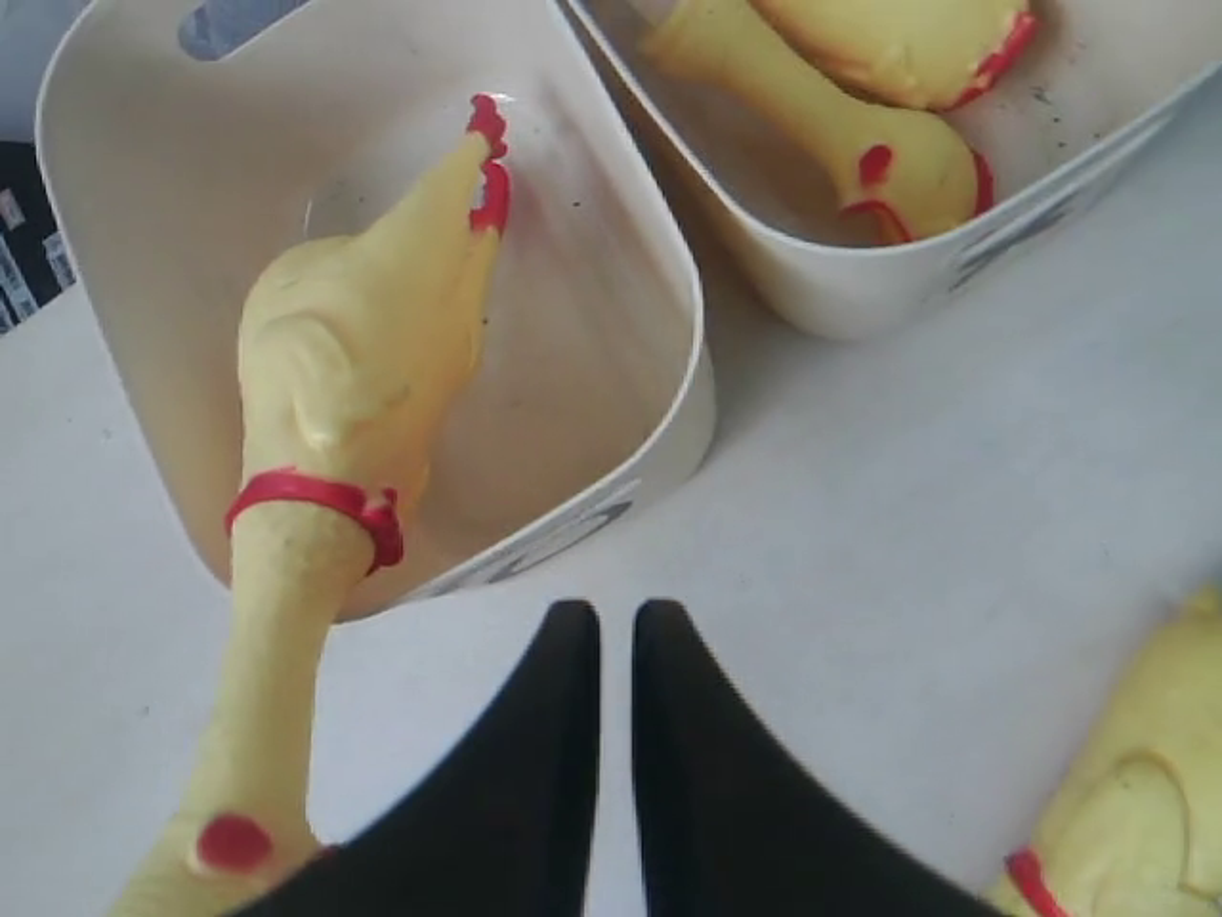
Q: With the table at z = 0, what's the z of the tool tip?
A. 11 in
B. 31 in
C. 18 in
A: A
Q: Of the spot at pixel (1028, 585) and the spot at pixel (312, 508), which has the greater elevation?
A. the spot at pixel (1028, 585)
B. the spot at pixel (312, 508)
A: B
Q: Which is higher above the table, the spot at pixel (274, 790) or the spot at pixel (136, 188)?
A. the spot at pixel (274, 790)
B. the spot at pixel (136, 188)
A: A
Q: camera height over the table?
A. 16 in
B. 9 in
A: A
